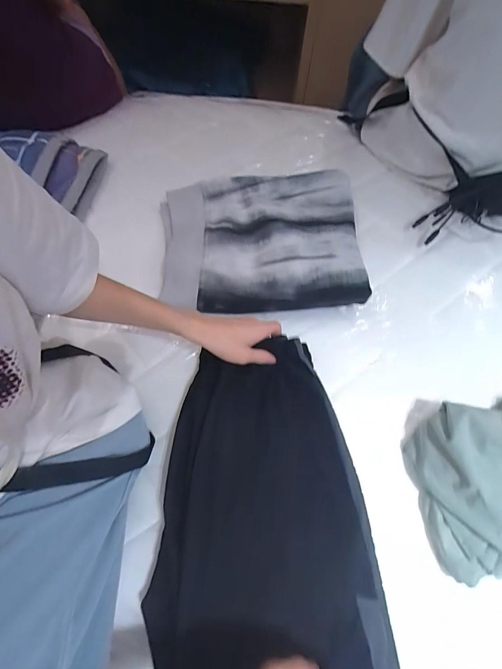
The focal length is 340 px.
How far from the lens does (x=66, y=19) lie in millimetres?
675

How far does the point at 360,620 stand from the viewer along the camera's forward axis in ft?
1.30

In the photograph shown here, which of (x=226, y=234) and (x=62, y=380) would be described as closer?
(x=62, y=380)

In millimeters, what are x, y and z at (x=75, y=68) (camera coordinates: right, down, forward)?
(-370, -561, 712)

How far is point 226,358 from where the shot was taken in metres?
0.46

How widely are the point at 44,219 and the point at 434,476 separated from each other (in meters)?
0.54

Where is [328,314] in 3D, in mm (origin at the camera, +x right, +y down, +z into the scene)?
(134, -34, 585)

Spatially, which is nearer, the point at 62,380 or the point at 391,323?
the point at 62,380

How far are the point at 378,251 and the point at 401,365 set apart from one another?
22.5 centimetres

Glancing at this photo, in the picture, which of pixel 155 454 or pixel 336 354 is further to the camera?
pixel 336 354

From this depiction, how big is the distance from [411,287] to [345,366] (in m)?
0.20

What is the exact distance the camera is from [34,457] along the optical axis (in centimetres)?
36.9

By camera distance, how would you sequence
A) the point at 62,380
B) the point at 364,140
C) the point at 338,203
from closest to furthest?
1. the point at 62,380
2. the point at 338,203
3. the point at 364,140

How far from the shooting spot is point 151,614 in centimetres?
40.0

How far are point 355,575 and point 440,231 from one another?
22.35 inches

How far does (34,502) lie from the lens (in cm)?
34.8

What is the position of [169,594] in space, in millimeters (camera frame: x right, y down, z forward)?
(-97, 311, 403)

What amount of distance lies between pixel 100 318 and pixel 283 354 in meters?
0.25

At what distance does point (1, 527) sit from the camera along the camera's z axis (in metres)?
0.33

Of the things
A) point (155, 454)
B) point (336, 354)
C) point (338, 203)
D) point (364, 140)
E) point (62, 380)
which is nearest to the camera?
point (62, 380)

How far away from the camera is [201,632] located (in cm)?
38.4

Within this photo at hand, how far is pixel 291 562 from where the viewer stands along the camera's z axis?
41.2 cm

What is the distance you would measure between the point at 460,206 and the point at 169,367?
1.921 feet
